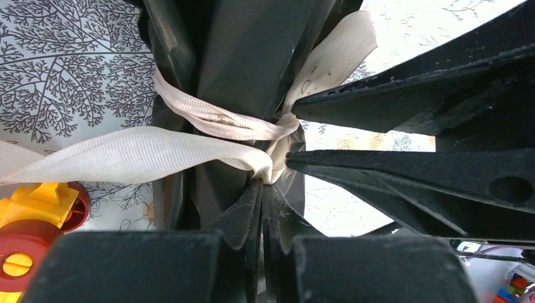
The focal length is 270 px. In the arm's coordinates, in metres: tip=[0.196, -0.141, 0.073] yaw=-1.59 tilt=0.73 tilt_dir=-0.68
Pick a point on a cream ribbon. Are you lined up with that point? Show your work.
Cream ribbon: pixel (126, 154)
Spot straight below the gripper: (224, 155)
Gap right in the image ≈ -0.065 m
Gap up in the image ≈ 0.031 m
Image right, in the arm's axes = (cos(yaw), sin(yaw)) = (cos(-1.59), sin(-1.59)) = (-0.019, -1.000)
Image up, in the arm's axes = (-sin(yaw), cos(yaw)) = (1.000, -0.019)
Move = gap right * image right + gap up * image up = -0.065 * (-0.019, -1.000) + 0.031 * (1.000, -0.019) = (0.032, 0.064) m
New position = tip + move = (0.196, -0.141) + (0.032, 0.064) = (0.228, -0.077) m
Length of the move = sqrt(0.032^2 + 0.064^2) = 0.072 m
Lined up (within 0.02 m)? 0.072 >= 0.02, so no
